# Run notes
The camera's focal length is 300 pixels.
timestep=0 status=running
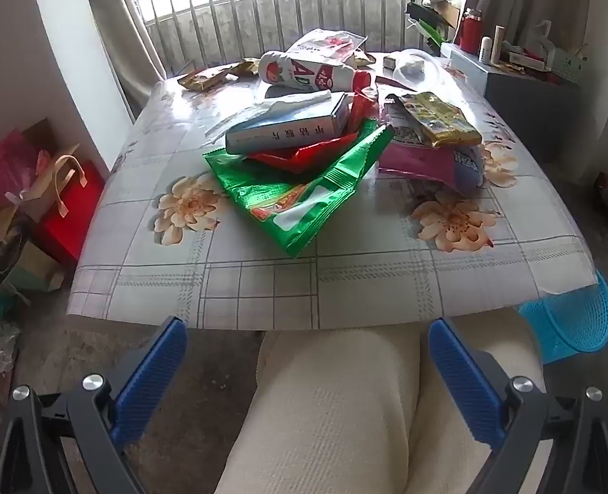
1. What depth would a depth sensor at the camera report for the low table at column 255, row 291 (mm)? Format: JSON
{"value_mm": 236}
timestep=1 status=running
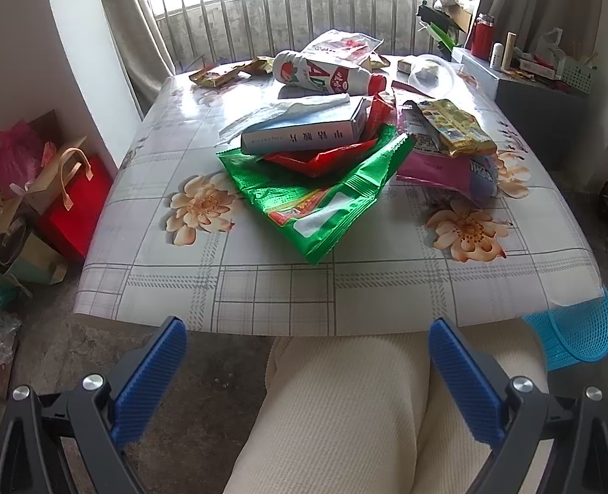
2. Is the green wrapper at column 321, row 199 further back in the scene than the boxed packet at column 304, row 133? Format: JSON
{"value": false}
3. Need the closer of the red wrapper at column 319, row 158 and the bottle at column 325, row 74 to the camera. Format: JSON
{"value": "red wrapper"}
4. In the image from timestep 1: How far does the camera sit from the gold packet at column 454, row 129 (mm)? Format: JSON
{"value_mm": 273}
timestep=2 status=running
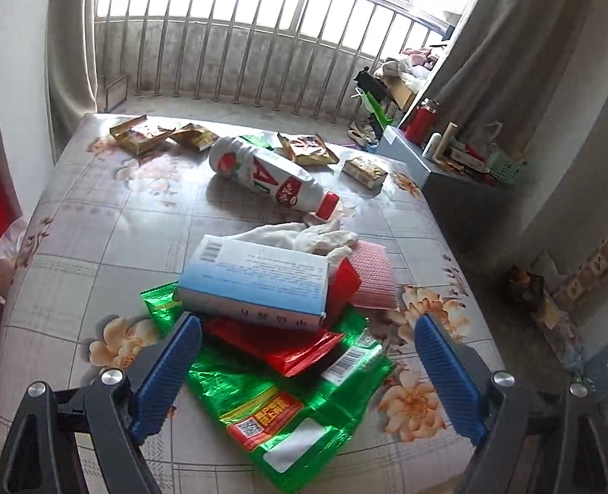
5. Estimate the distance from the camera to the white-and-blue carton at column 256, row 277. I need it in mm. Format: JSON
{"value_mm": 254}
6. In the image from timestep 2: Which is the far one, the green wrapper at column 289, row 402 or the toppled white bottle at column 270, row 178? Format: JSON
{"value": "toppled white bottle"}
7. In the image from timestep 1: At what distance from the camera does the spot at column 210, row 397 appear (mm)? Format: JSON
{"value_mm": 612}
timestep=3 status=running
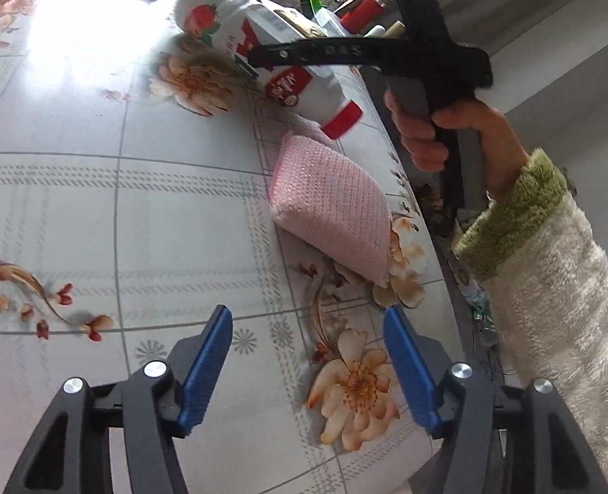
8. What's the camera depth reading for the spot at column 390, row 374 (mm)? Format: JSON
{"value_mm": 199}
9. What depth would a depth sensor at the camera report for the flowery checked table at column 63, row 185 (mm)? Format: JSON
{"value_mm": 114}
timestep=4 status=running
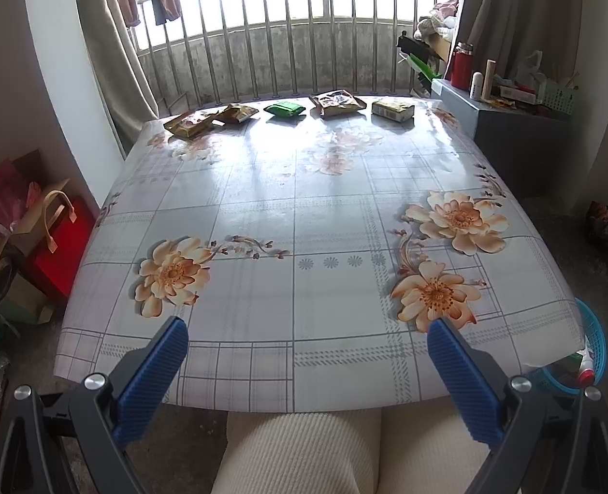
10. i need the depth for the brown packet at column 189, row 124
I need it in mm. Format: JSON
{"value_mm": 554}
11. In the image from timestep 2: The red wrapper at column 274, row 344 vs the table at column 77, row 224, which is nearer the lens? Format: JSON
{"value": "red wrapper"}
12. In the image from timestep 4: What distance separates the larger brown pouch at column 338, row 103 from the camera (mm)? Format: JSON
{"value_mm": 547}
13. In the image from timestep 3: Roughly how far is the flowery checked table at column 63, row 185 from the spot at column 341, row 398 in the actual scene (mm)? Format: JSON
{"value_mm": 200}
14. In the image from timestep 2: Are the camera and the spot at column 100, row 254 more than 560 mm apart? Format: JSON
{"value": false}
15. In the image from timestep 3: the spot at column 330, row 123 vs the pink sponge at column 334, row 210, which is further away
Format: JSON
{"value": "spot at column 330, row 123"}
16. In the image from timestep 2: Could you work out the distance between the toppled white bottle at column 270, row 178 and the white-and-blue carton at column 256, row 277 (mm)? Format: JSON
{"value_mm": 183}
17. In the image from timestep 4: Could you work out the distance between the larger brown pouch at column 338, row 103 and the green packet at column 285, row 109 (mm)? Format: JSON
{"value_mm": 108}
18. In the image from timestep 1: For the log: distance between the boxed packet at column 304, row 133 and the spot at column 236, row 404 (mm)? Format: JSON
{"value_mm": 589}
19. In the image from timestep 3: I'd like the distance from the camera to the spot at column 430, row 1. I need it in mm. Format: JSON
{"value_mm": 124}
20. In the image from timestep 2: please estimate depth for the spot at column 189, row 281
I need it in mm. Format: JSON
{"value_mm": 248}
